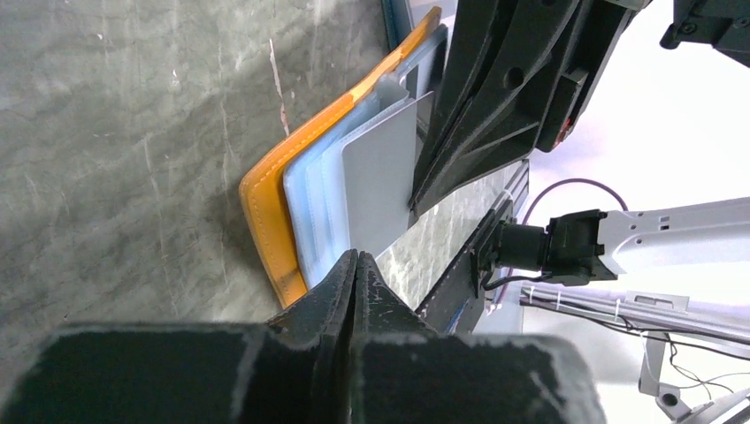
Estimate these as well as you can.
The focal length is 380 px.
Measured along the approach axis, the fingertips are short of the orange cover at (261,185) by 0.8 centimetres.
The off-center distance of the orange cover at (261,185) from the gripper centerline is 3.2 centimetres to the left.
